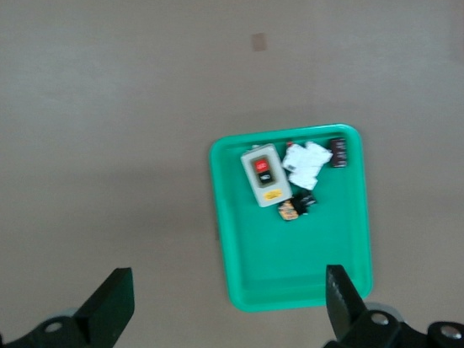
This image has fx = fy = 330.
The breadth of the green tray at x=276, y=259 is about 26.4 cm.
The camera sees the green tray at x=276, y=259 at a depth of 62.0 cm.
